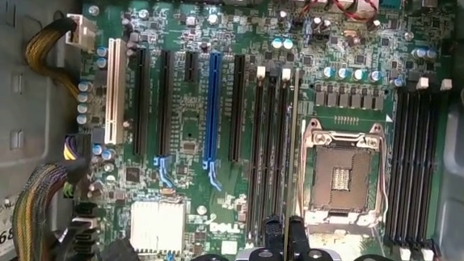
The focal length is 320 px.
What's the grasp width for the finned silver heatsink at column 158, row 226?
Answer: 4.4 centimetres
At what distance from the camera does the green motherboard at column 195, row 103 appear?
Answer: 27.4 centimetres
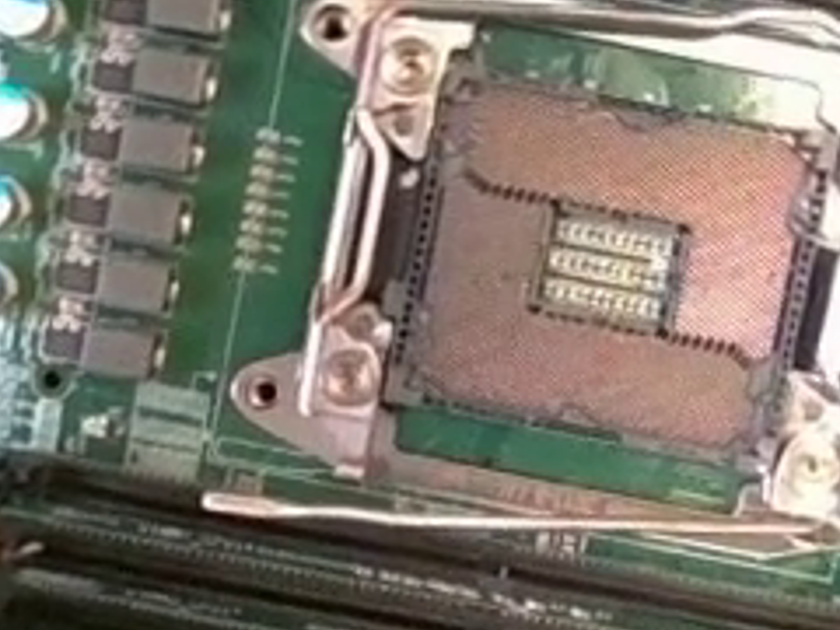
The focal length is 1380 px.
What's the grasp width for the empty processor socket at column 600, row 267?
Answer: 5.7 centimetres
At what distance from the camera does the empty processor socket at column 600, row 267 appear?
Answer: 20.6 centimetres
